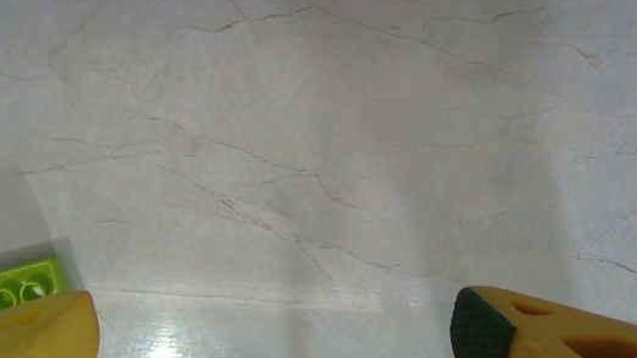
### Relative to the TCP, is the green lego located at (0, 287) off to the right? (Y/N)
N

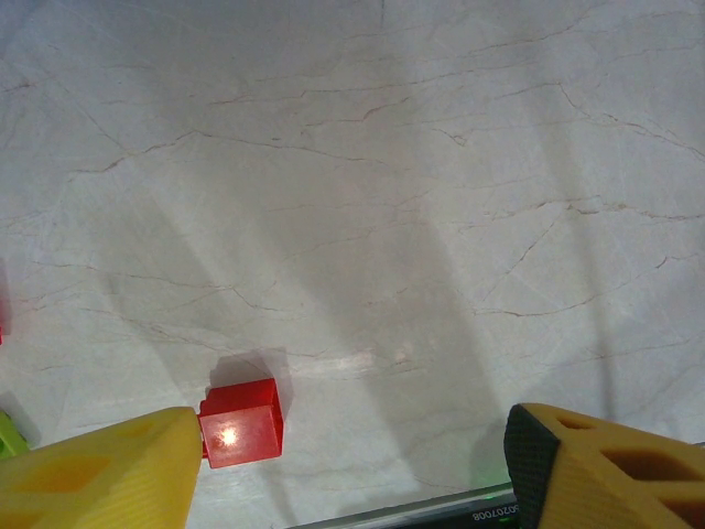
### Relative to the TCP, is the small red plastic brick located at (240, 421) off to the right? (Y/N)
N

